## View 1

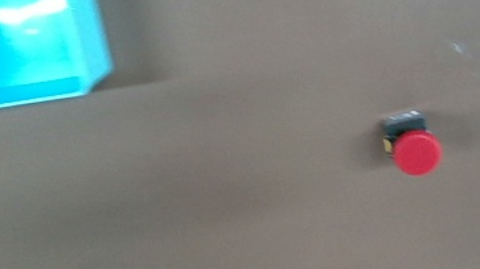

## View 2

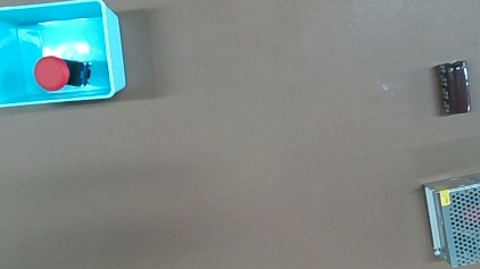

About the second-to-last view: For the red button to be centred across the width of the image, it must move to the left.
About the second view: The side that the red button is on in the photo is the left.
